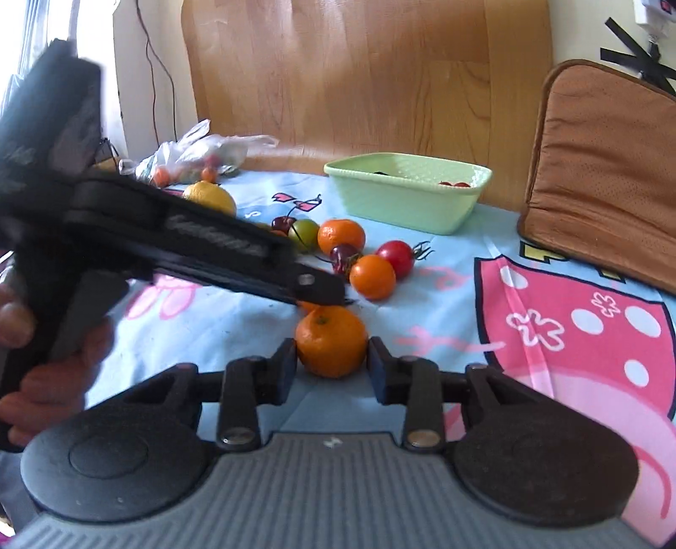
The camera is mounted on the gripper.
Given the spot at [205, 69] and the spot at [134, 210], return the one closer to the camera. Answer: The spot at [134, 210].
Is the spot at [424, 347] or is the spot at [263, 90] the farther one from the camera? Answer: The spot at [263, 90].
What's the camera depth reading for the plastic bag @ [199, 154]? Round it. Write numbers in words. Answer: Fifty-two centimetres.
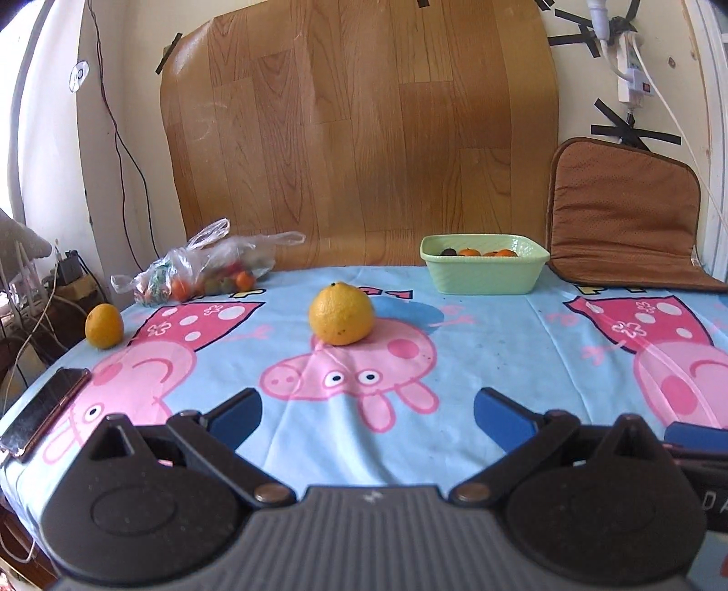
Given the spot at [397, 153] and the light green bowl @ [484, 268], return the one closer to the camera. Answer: The light green bowl @ [484, 268].
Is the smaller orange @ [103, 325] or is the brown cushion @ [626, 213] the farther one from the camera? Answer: The brown cushion.
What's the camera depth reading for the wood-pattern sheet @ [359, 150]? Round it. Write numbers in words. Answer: Fifty-three centimetres.
